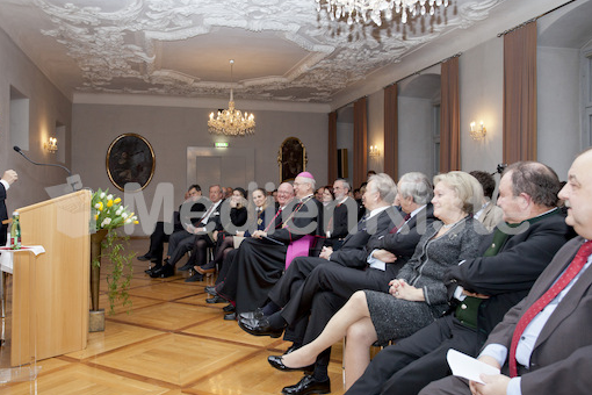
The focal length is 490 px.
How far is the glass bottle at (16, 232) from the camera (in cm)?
324.0
